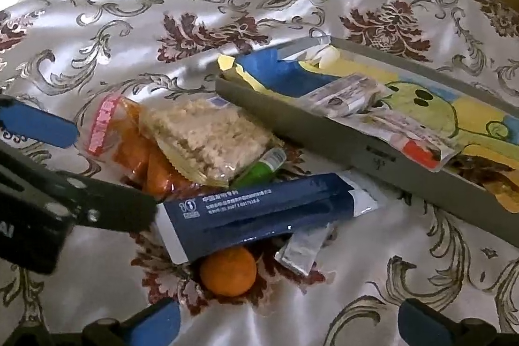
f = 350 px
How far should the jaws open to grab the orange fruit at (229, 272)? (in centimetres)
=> roughly 3.4 cm
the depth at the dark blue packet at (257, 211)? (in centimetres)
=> roughly 22.0 cm
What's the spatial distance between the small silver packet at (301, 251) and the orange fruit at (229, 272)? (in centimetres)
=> roughly 5.0 cm
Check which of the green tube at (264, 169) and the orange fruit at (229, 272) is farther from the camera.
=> the green tube
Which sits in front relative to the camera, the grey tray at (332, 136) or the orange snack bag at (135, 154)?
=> the orange snack bag
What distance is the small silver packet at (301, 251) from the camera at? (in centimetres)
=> roughly 22.2 cm
